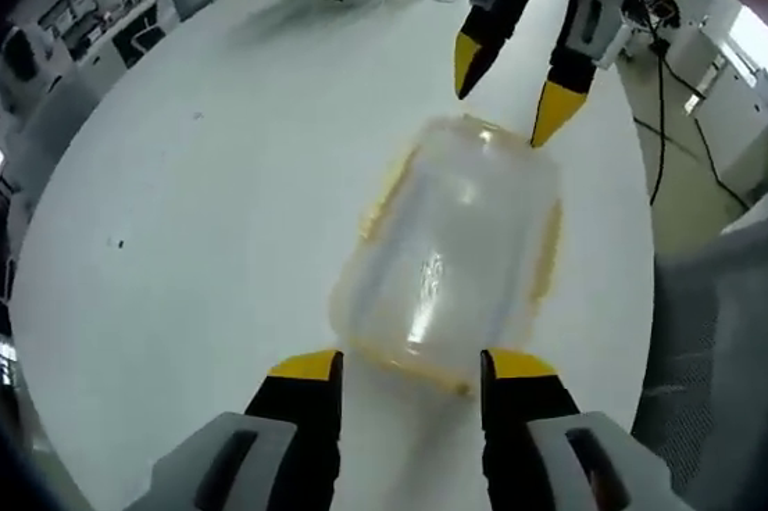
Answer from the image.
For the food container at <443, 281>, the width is 6.5 inches.
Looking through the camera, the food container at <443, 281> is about 9.1 inches away.
